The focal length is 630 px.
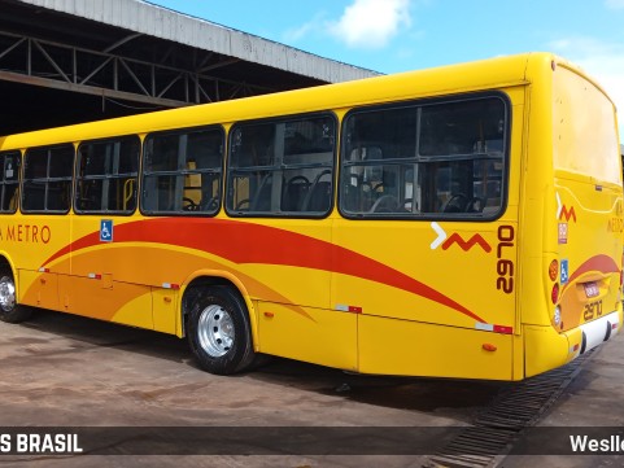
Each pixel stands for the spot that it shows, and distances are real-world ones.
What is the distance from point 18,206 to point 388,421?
271 inches

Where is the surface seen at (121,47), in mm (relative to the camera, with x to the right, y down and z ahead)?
(-4162, -4076, 13663)

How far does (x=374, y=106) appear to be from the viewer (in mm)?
5487

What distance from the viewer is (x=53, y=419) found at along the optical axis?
527 centimetres

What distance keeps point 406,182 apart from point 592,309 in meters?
1.99

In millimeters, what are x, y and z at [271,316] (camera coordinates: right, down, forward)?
(-398, 821, 6217)

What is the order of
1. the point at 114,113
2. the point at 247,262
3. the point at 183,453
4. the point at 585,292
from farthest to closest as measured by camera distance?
the point at 114,113
the point at 247,262
the point at 585,292
the point at 183,453

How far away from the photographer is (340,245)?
565 centimetres

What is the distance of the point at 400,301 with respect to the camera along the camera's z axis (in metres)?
5.26

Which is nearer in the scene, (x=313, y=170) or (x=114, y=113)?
(x=313, y=170)

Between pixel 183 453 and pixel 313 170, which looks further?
pixel 313 170

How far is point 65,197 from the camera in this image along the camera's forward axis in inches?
336

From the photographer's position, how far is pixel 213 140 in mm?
6752

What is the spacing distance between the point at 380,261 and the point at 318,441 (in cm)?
157

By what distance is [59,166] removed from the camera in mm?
8705

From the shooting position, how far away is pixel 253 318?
20.9 ft

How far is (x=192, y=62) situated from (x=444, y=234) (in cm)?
1135

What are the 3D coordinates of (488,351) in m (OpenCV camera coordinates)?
(1.35, 0.90, 4.83)

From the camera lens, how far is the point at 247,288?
6.40 meters

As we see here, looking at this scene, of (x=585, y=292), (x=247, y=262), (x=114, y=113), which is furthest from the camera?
(x=114, y=113)

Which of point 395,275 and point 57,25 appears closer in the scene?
point 395,275

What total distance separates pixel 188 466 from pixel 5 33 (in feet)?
34.7

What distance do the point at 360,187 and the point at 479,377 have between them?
1.89m
